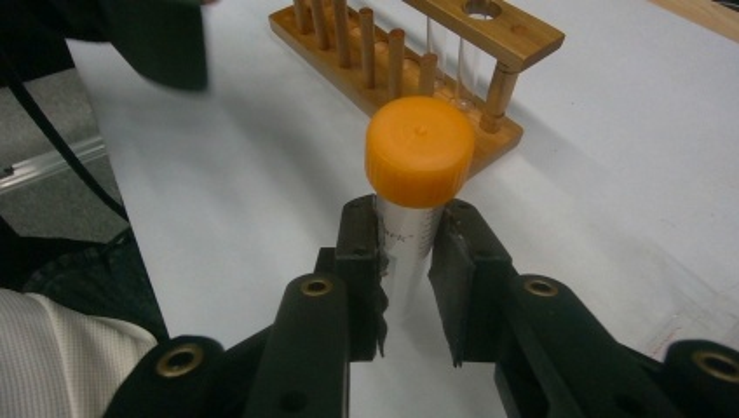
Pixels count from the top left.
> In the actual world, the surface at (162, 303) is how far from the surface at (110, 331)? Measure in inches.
approx 2.3 inches
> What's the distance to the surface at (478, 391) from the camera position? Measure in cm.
Somewhere near 18.4 centimeters.
